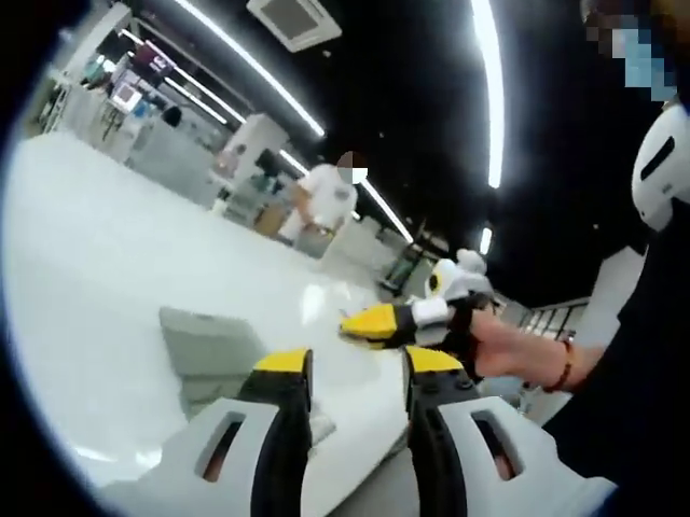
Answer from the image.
(1) Work out how far the surface at <368, 443> is from the camera's viewpoint.
Solution: Close to 268 mm.
(2) Please estimate how far the surface at <303, 379> lies from the surface at <345, 288>.
Solution: Best guess: 1352 mm.
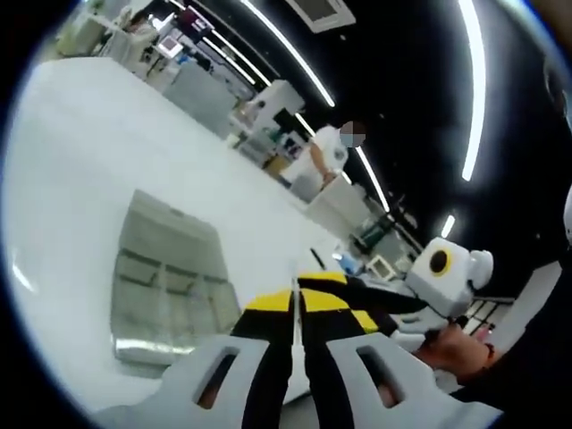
(3) Work out how far the person at pixel <326, 153> is from the camera's viewpoint.
Solution: Close to 1633 mm.
(4) Please estimate how far the fixture at pixel <164, 273> lies from the person at pixel <326, 153>.
Solution: Best guess: 1623 mm.
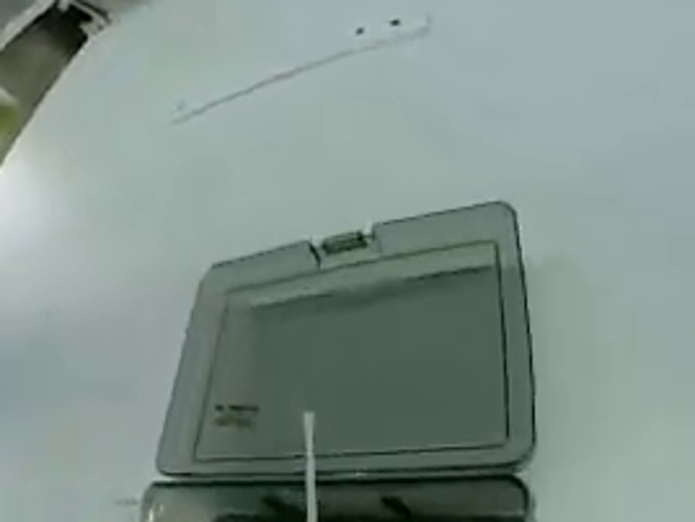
(5) Work out how far the surface at <308, 285> is from the camera's viewpoint.
Solution: Close to 272 mm.
(6) Please estimate how far the surface at <308, 285> lies from the surface at <419, 332>.
Solution: Best guess: 67 mm.
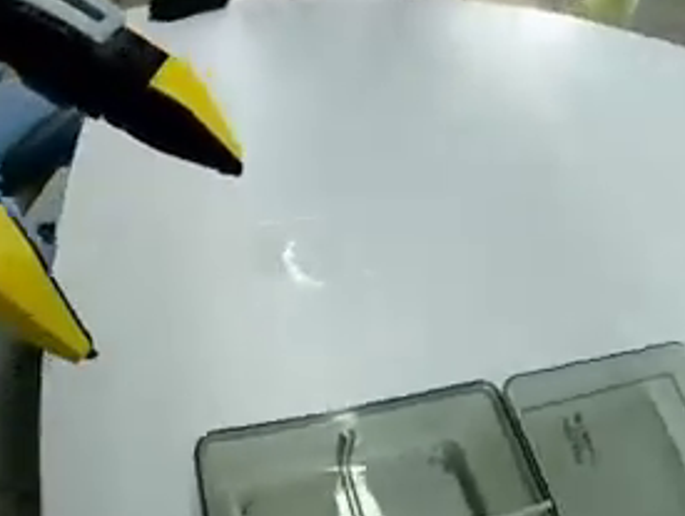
(7) Work out how far the white round table at pixel <526, 183> is from the camera's viewpoint.
Solution: Close to 378 mm.
(8) Please estimate how far the plastic compartment box at pixel <377, 507> lies from the white round table at pixel <526, 183>.
Solution: Best guess: 271 mm.
